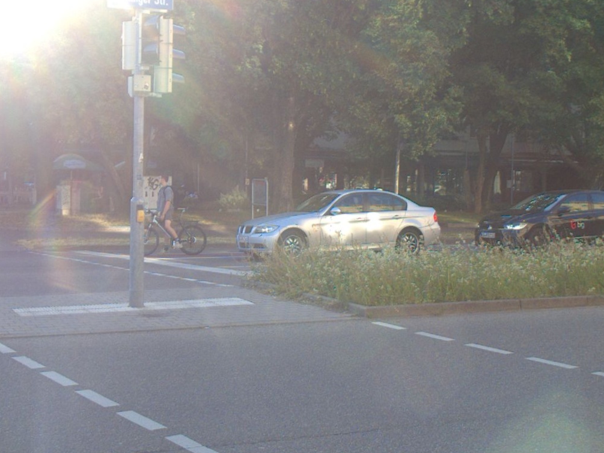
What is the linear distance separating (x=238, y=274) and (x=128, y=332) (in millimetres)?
6372

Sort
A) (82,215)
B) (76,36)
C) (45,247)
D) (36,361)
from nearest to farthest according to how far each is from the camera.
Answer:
(36,361), (45,247), (76,36), (82,215)

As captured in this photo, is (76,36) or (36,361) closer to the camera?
(36,361)

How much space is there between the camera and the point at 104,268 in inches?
696

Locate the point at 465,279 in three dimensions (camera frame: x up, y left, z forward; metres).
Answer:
(-0.57, -1.85, 11.15)

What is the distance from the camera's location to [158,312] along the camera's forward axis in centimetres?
1056

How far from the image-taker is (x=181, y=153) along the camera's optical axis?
5877cm

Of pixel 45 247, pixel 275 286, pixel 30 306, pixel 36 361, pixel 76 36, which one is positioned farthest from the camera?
pixel 76 36

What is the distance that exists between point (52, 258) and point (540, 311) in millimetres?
12255

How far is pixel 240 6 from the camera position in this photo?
2879 centimetres

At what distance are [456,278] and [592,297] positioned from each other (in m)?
1.68

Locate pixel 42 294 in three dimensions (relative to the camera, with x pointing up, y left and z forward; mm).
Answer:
(-829, 3323, 12339)

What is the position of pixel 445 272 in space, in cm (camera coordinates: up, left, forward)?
(-52, -170, 1170)

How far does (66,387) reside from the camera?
22.9ft

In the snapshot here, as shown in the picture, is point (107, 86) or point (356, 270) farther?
point (107, 86)

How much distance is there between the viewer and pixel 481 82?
34072 mm

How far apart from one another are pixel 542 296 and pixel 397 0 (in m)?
19.5

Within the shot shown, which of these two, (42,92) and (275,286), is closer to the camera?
(275,286)

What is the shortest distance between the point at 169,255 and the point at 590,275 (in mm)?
11685

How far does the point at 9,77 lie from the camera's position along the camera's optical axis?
28.8 m

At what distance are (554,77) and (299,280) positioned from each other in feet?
80.5

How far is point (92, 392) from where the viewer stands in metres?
6.85

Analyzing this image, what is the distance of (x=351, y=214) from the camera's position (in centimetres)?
2014
